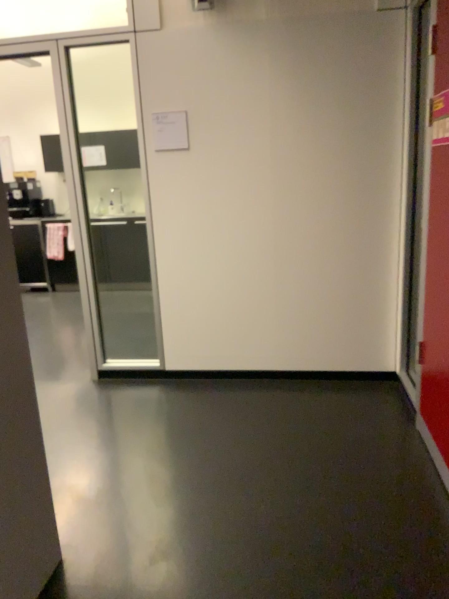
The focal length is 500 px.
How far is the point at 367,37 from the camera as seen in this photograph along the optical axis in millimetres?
2734

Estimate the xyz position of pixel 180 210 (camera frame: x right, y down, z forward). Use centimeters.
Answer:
(-27, -51, 311)

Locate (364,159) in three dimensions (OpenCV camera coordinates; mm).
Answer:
(812, -769, 2893)

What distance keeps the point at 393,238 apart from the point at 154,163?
59.0 inches

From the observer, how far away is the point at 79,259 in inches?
128

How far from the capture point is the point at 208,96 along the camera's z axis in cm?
292

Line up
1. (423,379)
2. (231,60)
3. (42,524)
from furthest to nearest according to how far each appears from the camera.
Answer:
(231,60) → (423,379) → (42,524)

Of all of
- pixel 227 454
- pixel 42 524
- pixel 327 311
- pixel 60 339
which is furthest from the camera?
pixel 60 339

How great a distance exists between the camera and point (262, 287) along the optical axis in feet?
10.4

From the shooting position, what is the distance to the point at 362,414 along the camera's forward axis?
111 inches

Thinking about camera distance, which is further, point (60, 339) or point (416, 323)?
point (60, 339)

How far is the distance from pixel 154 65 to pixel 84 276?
136 cm

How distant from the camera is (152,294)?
3.27 metres

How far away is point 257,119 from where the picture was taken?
292 centimetres

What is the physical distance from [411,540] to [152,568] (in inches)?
37.3

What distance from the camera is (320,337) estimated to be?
126 inches

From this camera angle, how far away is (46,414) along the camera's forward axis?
2996mm

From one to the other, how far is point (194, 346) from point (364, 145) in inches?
64.0

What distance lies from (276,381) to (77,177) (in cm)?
182

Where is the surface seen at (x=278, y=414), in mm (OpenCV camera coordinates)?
(312, 691, 2869)

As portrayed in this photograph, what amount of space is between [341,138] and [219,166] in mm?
720

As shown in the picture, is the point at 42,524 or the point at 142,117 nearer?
the point at 42,524

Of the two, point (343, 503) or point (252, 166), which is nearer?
point (343, 503)
